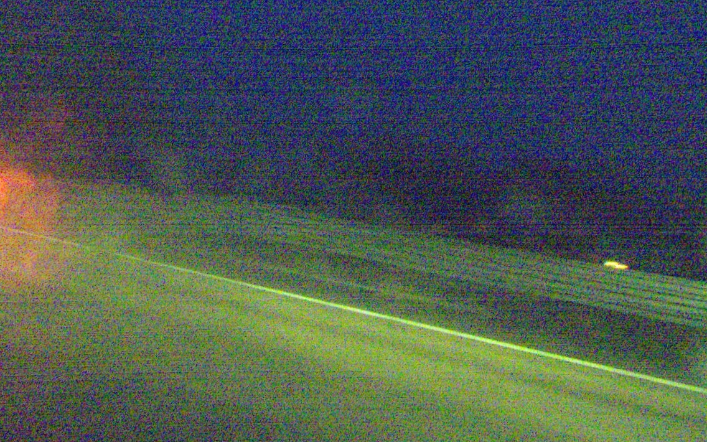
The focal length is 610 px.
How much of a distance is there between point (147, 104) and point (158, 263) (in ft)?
117

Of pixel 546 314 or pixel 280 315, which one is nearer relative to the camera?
pixel 280 315

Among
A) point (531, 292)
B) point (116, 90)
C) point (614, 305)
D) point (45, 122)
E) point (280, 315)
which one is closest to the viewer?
point (280, 315)

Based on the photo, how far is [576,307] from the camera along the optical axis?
11671 millimetres

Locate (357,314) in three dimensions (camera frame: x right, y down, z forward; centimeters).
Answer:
(6, 141, 974)

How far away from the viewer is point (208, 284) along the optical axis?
35.6ft

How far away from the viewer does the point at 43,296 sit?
532 centimetres

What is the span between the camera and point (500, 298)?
42.1 feet

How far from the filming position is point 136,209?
16860 millimetres

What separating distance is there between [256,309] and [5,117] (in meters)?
36.3

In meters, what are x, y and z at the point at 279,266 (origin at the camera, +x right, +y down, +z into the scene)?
(-1.70, 1.00, 14.05)

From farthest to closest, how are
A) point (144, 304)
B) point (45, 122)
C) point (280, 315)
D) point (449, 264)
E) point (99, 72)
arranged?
point (99, 72)
point (45, 122)
point (449, 264)
point (280, 315)
point (144, 304)

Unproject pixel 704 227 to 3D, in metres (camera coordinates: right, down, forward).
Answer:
(7.34, 0.13, 13.22)

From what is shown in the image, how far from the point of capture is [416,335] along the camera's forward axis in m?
9.02

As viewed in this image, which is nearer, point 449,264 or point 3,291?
point 3,291

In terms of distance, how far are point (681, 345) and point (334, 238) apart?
687cm

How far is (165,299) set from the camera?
8436 millimetres

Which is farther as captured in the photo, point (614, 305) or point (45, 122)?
point (45, 122)

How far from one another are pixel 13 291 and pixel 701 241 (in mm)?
13379

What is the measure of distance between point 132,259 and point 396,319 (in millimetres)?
6050

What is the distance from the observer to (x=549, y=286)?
1152cm

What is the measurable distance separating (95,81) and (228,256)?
81.0 ft

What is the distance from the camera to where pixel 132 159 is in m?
48.2
